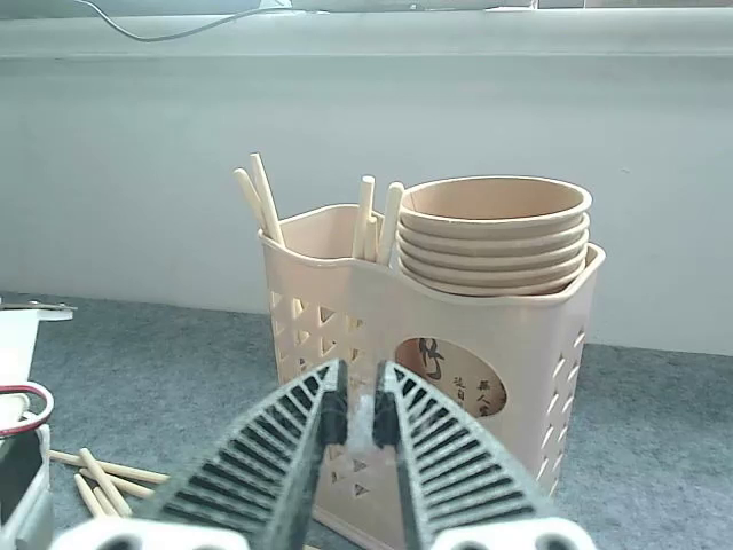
Prompt: depth of the basket at pixel (379, 218)
(Unit: millimeters) Tell me briefly.
Response: Approximately 199 mm.

Prompt: How far back from the lens is the spot at pixel (609, 212)? (Unit: millimeters) Tell me briefly.
Response: Maybe 429 mm.

Prompt: Looking at this photo, what's the depth of the spot at pixel (435, 117)? (Unit: millimeters) Answer in a sentence.
Response: Its depth is about 431 mm.

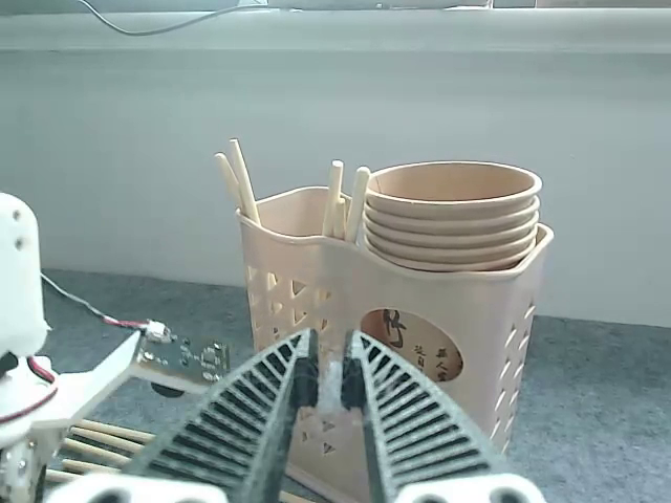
Prompt: depth of the pale wall at pixel (126, 115)
(Unit: millimeters) Tell me briefly.
Response: Approximately 494 mm.

Prompt: How far back from the lens is the spot at pixel (580, 115)? (Unit: millimeters) Tell me briefly.
Response: Maybe 402 mm.

Prompt: Looking at this photo, what's the depth of the lighter ledge at pixel (441, 30)? (Unit: millimeters) Answer in a sentence.
Response: Its depth is about 380 mm.

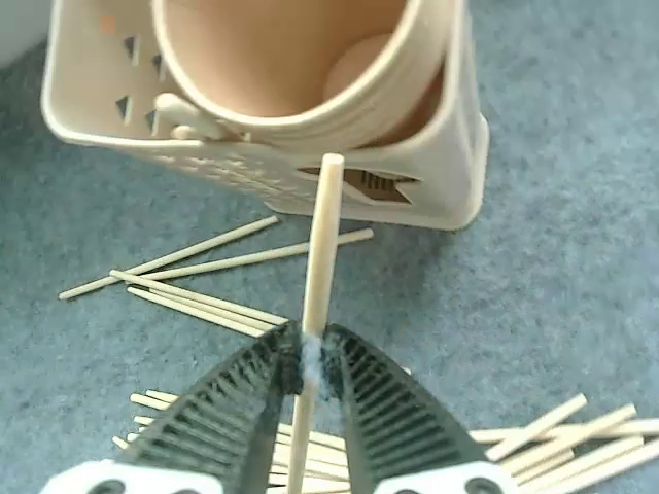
Prompt: depth of the basket at pixel (434, 196)
(Unit: millimeters) Tell me briefly.
Response: Approximately 209 mm.

Prompt: How far back from the lens is the spot at pixel (39, 272)? (Unit: millimeters) Tell me briefly.
Response: Maybe 384 mm.

Prompt: Looking at this photo, what's the depth of the spot at pixel (552, 291)? (Unit: millimeters) Answer in a sentence.
Response: Its depth is about 254 mm.

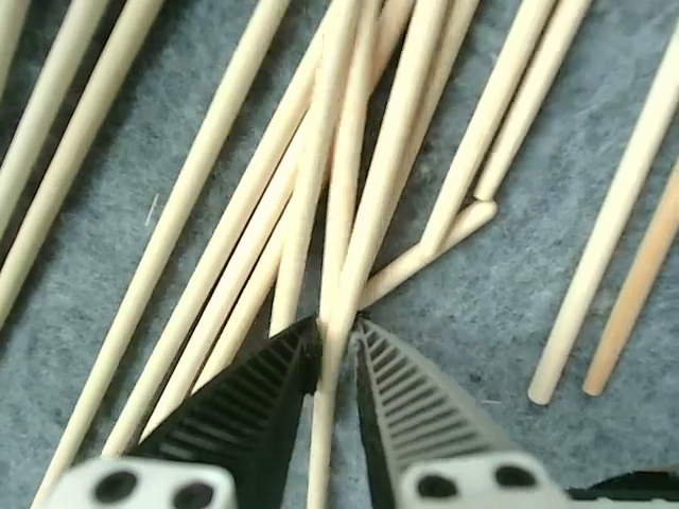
Prompt: depth of the single chopstick at pixel (342, 302)
(Unit: millimeters) Tell me briefly.
Response: Approximately 119 mm.

Prompt: How far back from the lens is the spot at pixel (574, 141)? (Unit: millimeters) Tell me briefly.
Response: Maybe 108 mm.

Prompt: Looking at this photo, what's the depth of the spot at pixel (277, 178)? (Unit: millimeters) Answer in a sentence.
Response: Its depth is about 115 mm.

